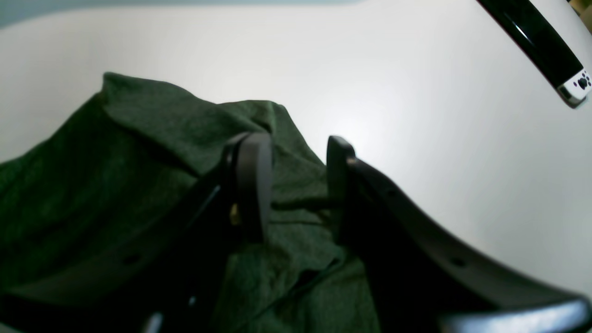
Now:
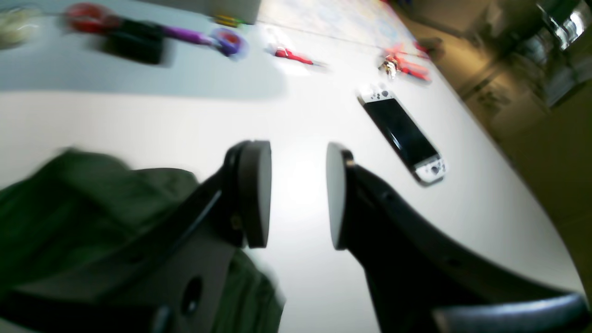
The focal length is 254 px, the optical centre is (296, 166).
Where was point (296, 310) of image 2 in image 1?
hidden
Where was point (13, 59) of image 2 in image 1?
out of view
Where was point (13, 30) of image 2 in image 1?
out of view
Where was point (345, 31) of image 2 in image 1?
out of view
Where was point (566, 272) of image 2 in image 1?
out of view
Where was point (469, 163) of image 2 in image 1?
out of view
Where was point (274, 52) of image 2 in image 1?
out of view
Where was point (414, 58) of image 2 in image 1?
out of view
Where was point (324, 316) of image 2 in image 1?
hidden
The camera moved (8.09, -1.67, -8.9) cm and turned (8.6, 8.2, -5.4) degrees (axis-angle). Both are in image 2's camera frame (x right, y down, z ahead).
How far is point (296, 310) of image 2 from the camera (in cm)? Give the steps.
In image 1: hidden, so can't triangulate
Depth: about 27.1 cm
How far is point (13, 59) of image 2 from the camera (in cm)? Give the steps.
In image 1: out of view, so can't triangulate
Depth: about 26.7 cm
